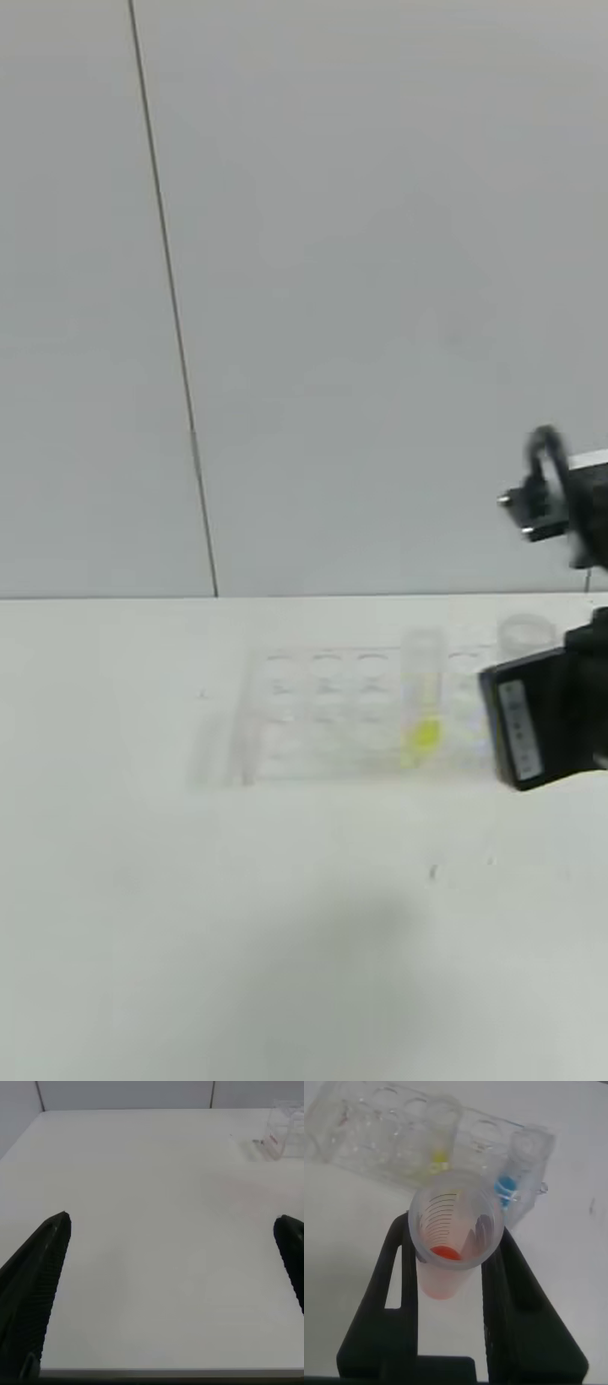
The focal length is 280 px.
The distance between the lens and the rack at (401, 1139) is thirty-three centimetres.
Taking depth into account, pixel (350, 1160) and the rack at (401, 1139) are seven centimetres apart.
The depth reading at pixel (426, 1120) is thirty-five centimetres.
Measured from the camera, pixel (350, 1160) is thirty-two centimetres away.
